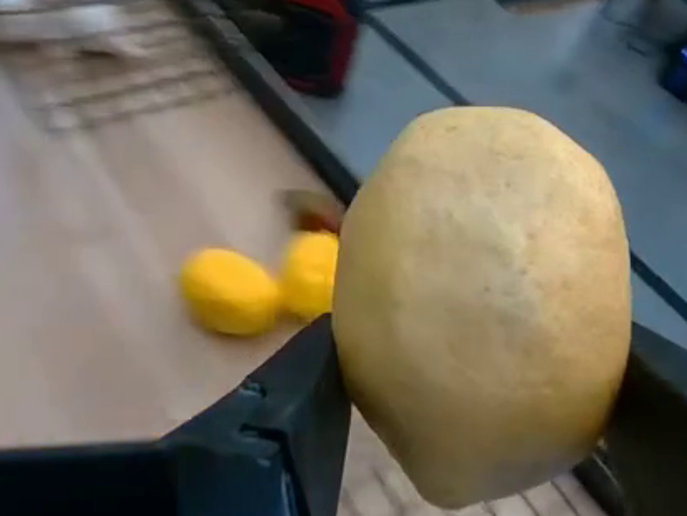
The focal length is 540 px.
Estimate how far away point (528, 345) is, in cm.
7.5
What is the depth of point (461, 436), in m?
0.08
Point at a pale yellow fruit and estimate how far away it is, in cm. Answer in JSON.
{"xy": [479, 293], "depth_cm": 7.7}
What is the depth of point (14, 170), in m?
0.40
